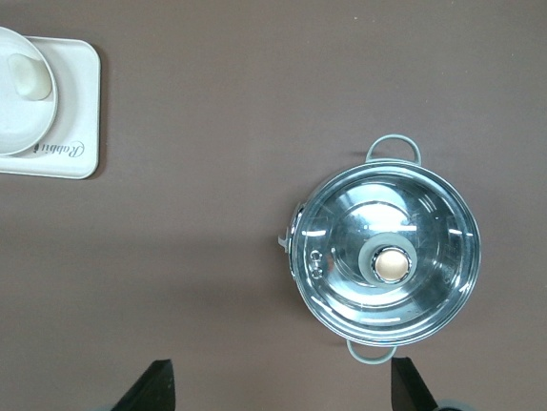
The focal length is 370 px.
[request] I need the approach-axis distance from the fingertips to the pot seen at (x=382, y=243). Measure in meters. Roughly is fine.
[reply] 0.27m
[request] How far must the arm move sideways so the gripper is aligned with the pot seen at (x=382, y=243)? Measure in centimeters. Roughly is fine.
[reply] Right by 10cm
